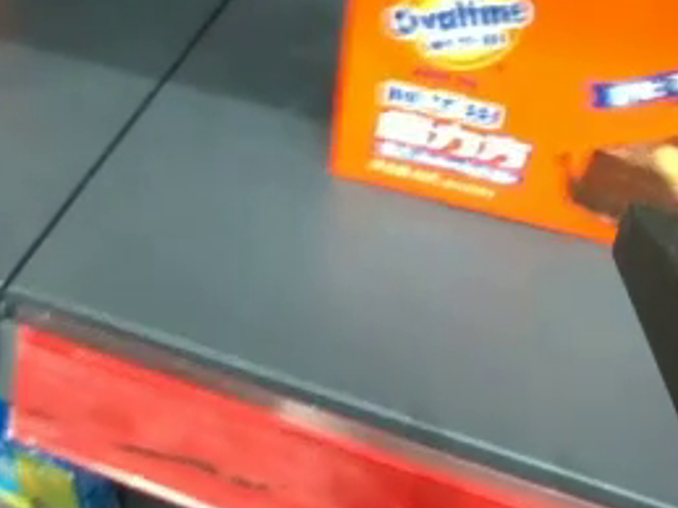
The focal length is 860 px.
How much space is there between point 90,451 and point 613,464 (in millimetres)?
154

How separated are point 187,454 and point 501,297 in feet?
0.362

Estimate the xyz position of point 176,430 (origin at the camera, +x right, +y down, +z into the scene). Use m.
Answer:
(-0.049, 0.053, 0.254)

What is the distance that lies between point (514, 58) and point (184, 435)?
0.148m

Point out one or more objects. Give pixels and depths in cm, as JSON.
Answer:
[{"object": "red price strip", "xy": [318, 472], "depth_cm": 24.7}]

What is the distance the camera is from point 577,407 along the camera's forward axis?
0.257m

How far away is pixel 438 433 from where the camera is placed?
245 millimetres

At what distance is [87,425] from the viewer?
262mm

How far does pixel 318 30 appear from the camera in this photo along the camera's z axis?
37.6 cm

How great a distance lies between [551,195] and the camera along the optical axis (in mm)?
293

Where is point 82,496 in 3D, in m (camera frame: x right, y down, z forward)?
(-0.172, 0.162, 0.559)

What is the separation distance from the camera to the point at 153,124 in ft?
1.060

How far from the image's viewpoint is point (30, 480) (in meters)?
0.566

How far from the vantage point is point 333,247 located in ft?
0.949

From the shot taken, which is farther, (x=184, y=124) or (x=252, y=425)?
(x=184, y=124)

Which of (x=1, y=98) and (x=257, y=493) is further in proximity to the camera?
(x=1, y=98)

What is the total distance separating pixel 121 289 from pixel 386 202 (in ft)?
0.320
